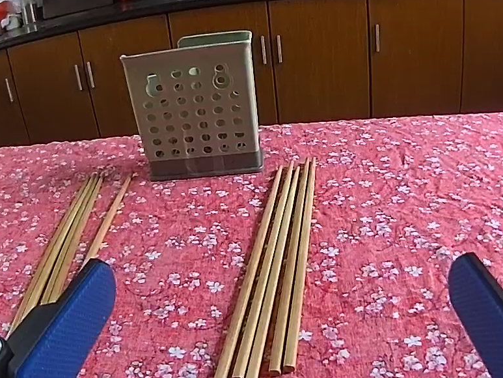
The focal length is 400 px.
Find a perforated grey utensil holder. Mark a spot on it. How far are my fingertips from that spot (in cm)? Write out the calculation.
Where the fingertips would meet: pixel (286, 255), depth ≈ 12.9 cm
Perforated grey utensil holder: pixel (191, 93), depth ≈ 39.3 cm
Forward = object depth - fingertip depth = 39.3 - 12.9 = 26.4 cm
Right of the fingertips ≈ -9.2 cm
Down from the fingertips ≈ -8.8 cm
Total distance = √(forward² + right² + down²) = √(26.4² + (-9.2)² + (-8.8)²) = 29.3 cm
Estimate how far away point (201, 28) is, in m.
1.435
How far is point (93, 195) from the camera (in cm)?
40.4
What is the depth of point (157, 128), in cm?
40.9
